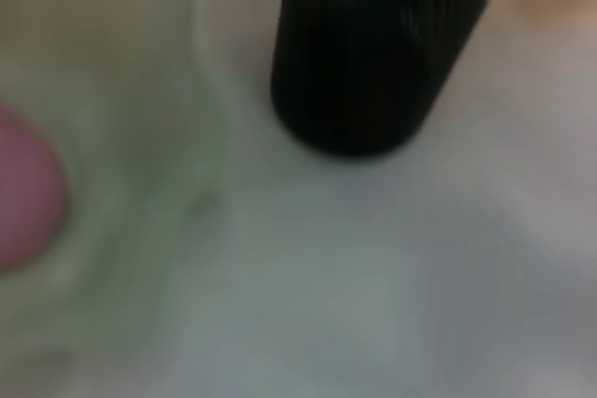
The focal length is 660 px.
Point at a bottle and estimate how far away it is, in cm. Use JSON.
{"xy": [362, 66], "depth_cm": 25.9}
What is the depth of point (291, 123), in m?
0.308
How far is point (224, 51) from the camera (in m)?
0.326
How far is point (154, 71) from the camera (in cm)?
30.6
